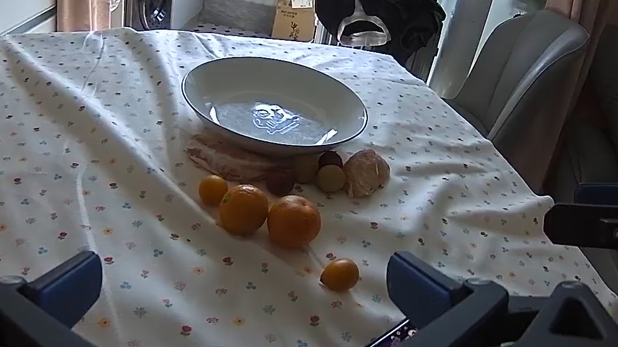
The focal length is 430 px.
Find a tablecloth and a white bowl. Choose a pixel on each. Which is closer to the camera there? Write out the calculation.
Tablecloth: at (48, 135), depth ≈ 41.2 cm
White bowl: at (229, 78), depth ≈ 52.6 cm
Depths: 41.2 < 52.6
Answer: tablecloth
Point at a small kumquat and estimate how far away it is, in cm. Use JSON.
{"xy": [338, 274], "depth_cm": 30.1}
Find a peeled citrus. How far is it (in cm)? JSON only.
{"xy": [368, 173], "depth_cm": 41.6}
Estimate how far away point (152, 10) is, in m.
2.052
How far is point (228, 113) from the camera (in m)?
0.488
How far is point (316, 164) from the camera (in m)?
0.411
